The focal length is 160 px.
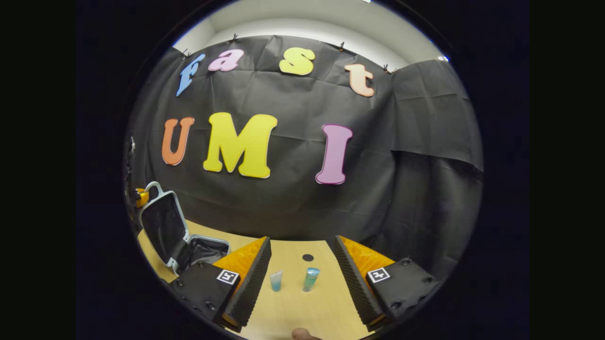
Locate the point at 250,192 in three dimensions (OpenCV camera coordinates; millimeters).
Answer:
(-252, 46, 750)

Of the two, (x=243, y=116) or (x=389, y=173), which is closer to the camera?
(x=243, y=116)

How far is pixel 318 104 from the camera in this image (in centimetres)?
69.2

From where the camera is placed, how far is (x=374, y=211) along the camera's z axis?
904 mm

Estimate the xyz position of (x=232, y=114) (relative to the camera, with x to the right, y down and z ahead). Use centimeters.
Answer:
(-33.6, -39.0, 64.2)

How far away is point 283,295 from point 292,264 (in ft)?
0.707

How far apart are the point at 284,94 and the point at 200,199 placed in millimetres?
766

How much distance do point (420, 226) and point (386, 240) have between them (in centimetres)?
27.8

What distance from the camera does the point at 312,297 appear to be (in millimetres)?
434

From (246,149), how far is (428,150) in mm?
944

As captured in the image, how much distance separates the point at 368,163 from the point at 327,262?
650 mm

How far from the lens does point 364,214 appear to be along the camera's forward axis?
0.894 m

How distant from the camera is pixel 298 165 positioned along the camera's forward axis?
0.746 meters

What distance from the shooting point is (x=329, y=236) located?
89.5 cm

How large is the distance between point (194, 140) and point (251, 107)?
35.3 centimetres

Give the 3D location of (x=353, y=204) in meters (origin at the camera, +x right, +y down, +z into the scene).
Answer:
(0.310, 0.136, 0.867)

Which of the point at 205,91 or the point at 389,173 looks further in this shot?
the point at 389,173

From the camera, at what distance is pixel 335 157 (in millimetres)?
756

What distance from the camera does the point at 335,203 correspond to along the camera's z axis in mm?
841

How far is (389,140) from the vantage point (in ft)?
2.688
